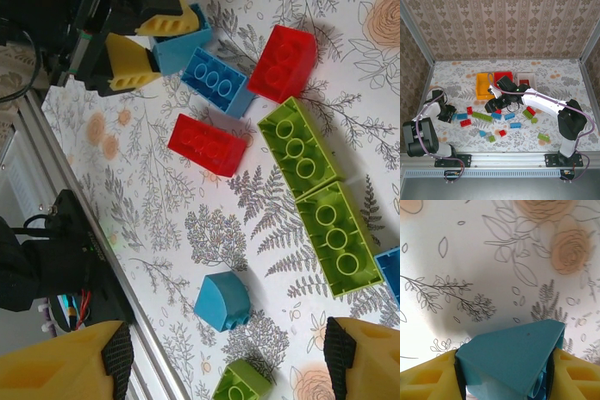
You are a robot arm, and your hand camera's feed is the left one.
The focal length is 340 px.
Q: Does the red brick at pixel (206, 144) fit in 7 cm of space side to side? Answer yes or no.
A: yes
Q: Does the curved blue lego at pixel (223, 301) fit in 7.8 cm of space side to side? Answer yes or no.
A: yes
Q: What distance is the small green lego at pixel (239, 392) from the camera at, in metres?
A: 0.245 m
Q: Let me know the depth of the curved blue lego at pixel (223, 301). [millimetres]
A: 239 mm
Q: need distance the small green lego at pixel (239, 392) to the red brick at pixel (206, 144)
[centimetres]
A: 18.9 cm
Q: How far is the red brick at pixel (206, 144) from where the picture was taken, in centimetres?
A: 26.8 cm
